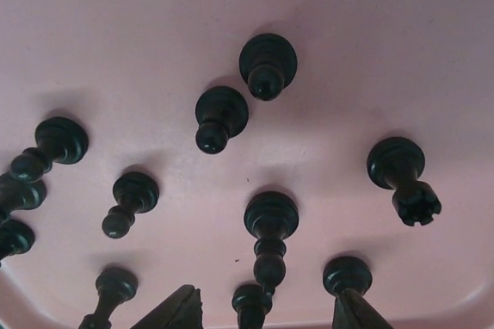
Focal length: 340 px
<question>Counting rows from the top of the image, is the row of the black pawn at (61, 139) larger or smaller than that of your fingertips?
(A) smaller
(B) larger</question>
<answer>A</answer>
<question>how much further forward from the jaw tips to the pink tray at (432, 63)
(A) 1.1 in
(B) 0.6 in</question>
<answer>A</answer>
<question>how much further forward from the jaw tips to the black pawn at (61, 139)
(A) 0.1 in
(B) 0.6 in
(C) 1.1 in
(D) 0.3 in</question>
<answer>C</answer>
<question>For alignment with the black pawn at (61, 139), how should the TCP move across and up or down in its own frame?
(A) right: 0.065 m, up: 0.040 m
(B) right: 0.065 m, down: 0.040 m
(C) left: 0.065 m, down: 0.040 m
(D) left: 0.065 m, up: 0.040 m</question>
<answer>D</answer>
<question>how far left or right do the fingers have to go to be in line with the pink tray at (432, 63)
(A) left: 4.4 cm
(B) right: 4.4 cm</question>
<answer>B</answer>
